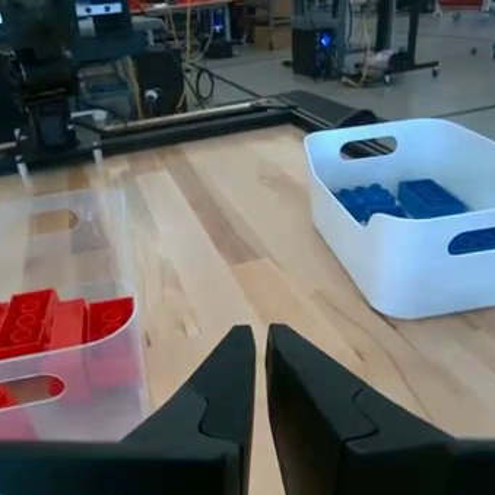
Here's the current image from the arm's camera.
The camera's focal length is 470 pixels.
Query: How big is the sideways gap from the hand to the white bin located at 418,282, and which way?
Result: right 12.2 cm
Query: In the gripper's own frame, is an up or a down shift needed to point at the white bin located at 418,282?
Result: down
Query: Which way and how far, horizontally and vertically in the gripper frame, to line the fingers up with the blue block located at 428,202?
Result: right 17.7 cm and down 3.9 cm
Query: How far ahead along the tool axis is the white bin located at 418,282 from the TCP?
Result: 18.8 cm
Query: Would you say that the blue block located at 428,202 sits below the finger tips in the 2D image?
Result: no
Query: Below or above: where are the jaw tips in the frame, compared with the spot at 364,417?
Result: above
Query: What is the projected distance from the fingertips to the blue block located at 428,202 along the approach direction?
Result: 31.0 cm
